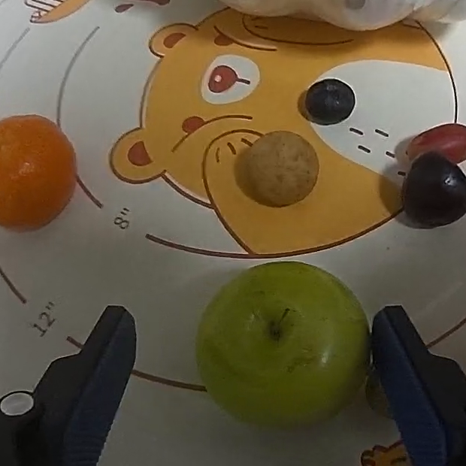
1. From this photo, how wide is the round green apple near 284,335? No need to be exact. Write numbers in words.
Four centimetres.
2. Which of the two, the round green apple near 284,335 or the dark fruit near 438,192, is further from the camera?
The dark fruit.
